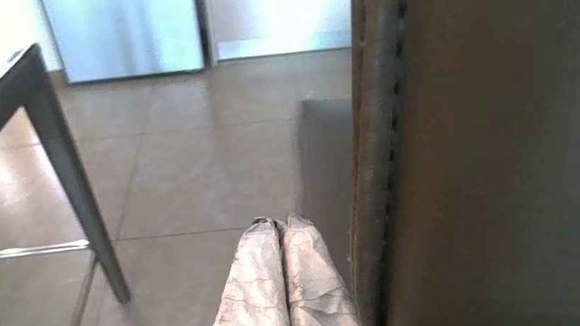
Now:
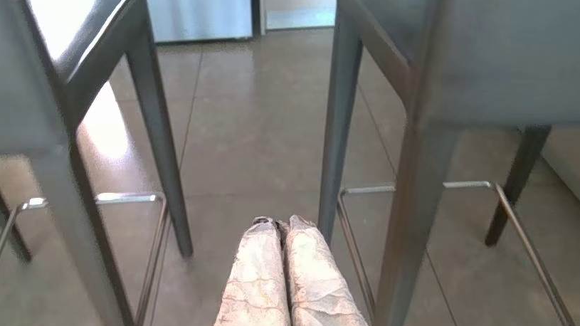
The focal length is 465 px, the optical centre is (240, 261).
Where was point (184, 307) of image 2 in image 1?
out of view
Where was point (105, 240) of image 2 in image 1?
out of view
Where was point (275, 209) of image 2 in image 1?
[216, 247]
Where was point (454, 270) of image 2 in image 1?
hidden
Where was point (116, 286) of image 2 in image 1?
out of view
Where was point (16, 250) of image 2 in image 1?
out of view
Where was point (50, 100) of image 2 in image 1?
out of view
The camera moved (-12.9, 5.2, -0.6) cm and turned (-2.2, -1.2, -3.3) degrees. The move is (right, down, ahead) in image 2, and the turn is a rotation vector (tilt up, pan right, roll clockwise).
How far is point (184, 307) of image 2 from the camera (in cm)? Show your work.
Same point in image 1: out of view, so can't triangulate
Estimated depth: about 101.3 cm
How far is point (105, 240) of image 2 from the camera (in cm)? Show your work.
Same point in image 1: out of view, so can't triangulate
Estimated depth: about 53.8 cm
